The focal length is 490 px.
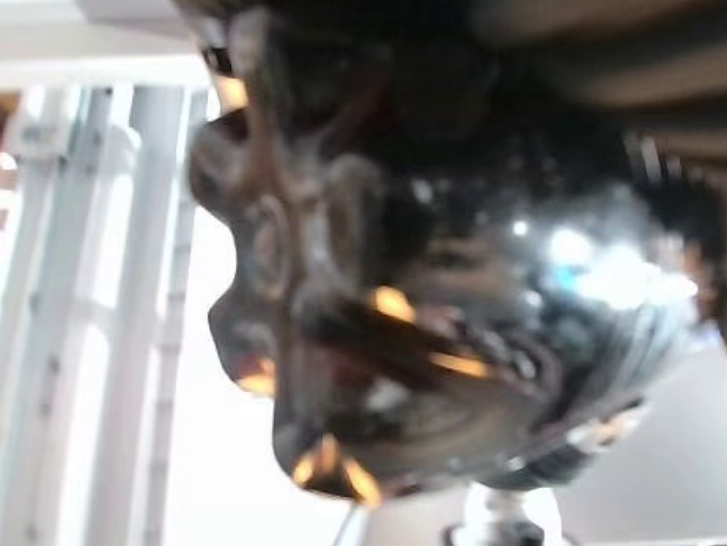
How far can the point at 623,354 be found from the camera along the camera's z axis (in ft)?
0.254

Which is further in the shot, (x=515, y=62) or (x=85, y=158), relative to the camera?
(x=85, y=158)

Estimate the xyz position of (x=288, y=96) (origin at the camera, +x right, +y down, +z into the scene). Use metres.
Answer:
(-0.011, -0.026, 0.076)

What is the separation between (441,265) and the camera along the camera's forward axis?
7.0cm

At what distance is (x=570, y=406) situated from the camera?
0.248ft

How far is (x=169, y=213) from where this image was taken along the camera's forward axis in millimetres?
340

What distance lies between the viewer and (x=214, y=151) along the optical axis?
89 mm

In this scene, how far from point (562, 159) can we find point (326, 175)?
35mm

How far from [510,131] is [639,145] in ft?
0.067

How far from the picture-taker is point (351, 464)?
7.8cm

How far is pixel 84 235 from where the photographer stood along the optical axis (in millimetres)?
339

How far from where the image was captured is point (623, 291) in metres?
0.076

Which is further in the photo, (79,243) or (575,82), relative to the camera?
(79,243)

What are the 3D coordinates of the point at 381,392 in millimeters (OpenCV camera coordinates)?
(3, 18, 74)

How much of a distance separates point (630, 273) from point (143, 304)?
0.302 m

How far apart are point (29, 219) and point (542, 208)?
35.6 centimetres

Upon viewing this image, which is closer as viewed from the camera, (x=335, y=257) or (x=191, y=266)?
(x=335, y=257)

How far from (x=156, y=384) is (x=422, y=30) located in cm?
27.6

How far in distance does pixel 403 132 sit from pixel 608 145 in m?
0.031

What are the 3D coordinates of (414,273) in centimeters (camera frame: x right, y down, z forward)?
(0.7, 0.0, 7.0)

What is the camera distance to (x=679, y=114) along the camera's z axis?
62 mm
